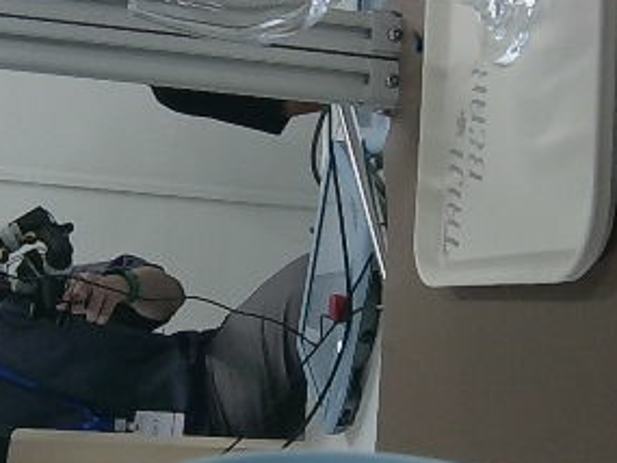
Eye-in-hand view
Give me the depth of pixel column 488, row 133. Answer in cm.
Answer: Pixel column 488, row 133 sits about 57.0 centimeters away.
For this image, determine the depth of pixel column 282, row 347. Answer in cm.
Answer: Pixel column 282, row 347 sits about 153.2 centimeters away.
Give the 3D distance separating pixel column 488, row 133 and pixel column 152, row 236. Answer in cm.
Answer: Estimated: 205.8 centimeters.
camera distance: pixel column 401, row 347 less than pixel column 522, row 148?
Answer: no
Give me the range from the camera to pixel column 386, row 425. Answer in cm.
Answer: I'd say 69.8 centimeters.
